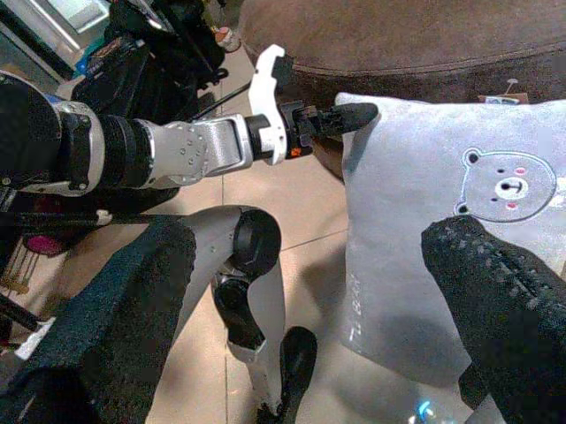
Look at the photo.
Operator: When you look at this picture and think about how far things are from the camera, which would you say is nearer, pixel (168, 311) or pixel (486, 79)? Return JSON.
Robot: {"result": "pixel (168, 311)"}
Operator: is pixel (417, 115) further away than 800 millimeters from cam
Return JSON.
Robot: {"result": false}
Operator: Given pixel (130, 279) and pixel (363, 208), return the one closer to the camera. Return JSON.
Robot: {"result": "pixel (130, 279)"}
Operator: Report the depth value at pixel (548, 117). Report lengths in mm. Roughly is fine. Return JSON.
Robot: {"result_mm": 318}
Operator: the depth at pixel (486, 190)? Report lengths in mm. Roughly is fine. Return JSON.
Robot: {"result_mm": 333}
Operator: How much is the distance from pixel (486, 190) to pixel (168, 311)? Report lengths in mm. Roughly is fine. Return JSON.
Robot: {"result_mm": 335}
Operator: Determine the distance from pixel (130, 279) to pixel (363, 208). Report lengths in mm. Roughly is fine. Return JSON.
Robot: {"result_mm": 369}
